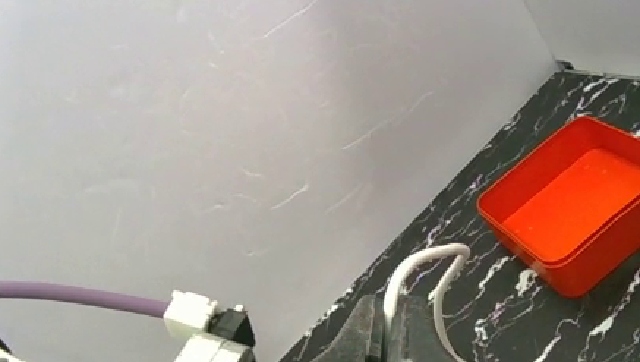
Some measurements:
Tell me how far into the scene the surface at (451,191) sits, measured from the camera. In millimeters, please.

roughly 930 millimeters

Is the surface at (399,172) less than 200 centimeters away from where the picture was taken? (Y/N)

Y

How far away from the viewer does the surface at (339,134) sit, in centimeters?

roughly 90.8 centimeters

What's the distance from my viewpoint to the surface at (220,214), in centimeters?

roughly 86.5 centimeters

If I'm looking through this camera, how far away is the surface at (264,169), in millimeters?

roughly 876 millimeters

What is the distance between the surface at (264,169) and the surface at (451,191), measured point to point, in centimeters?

roughly 27.4 centimeters

